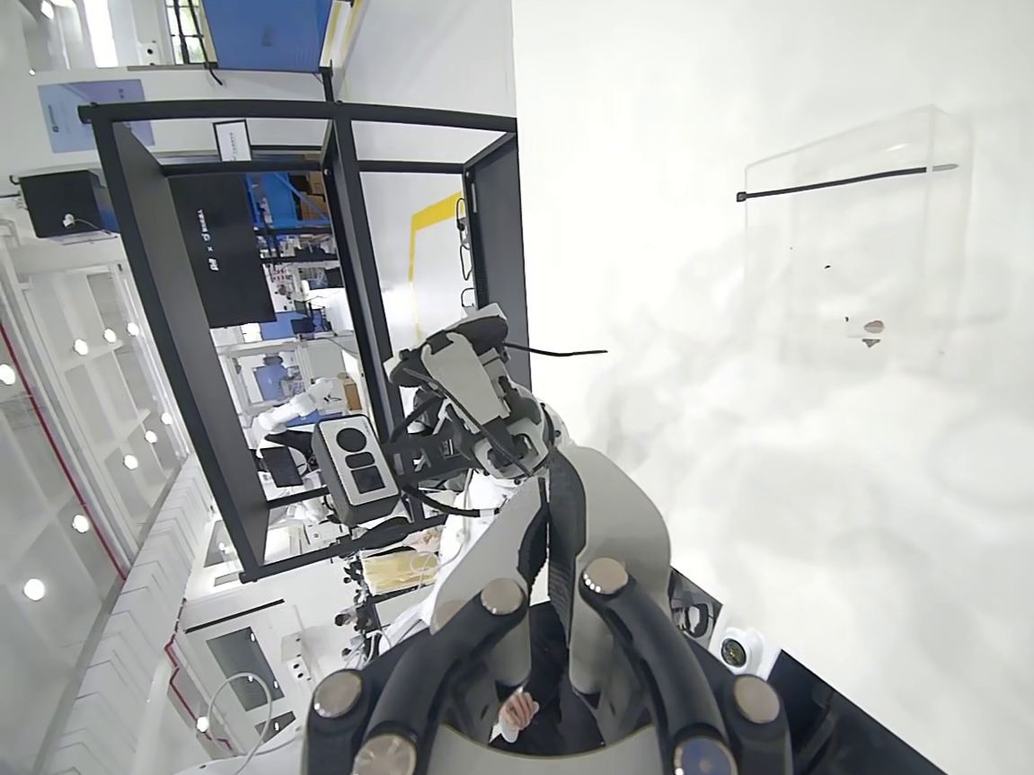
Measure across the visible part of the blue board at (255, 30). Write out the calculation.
Actual size ~ 72.9 cm
Opposite edges: (208, 26), (324, 36)
Apparent size = sqrt((324 - 208)**2 + (36 - 26)**2) = 116 px
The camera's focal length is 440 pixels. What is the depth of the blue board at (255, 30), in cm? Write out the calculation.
Distance from the camera = focal length * actual size / apparent size = 440 * 72.9 / 116 = 276.5 cm
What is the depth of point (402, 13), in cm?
206.2
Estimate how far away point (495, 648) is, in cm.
7.8
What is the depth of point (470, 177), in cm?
98.1
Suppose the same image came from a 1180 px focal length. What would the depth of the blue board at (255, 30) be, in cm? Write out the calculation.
Distance from the camera = focal length * actual size / apparent size = 1180 * 72.9 / 116 = 741.6 cm
